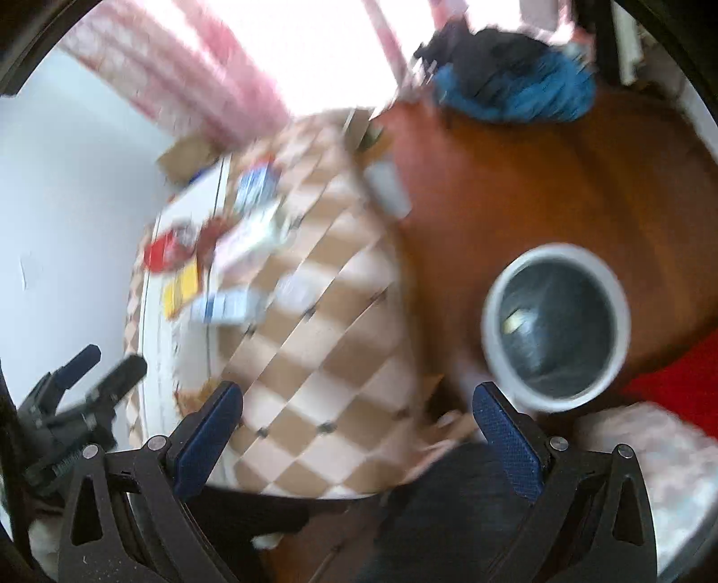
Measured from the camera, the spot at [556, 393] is 32.6 centimetres away.
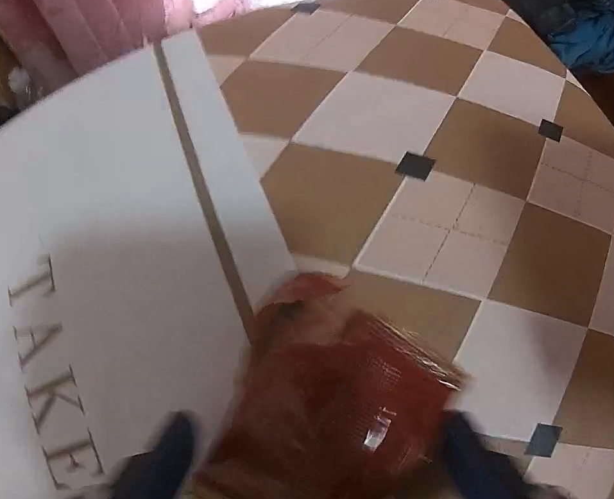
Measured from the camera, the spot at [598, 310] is 12.7 centimetres away.
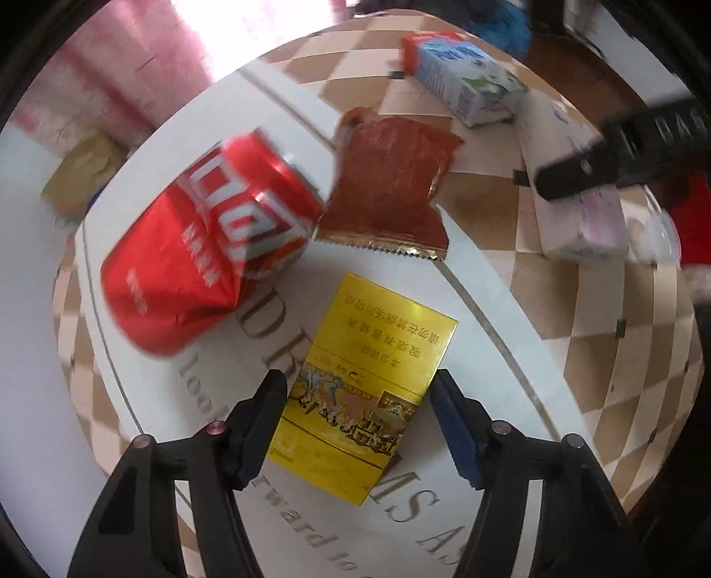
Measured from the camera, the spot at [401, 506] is 10.0 centimetres away.
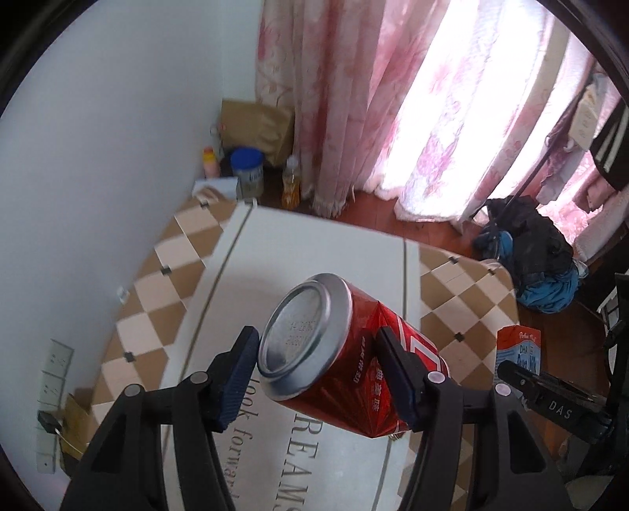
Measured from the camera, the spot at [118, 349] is 20.1 centimetres away.
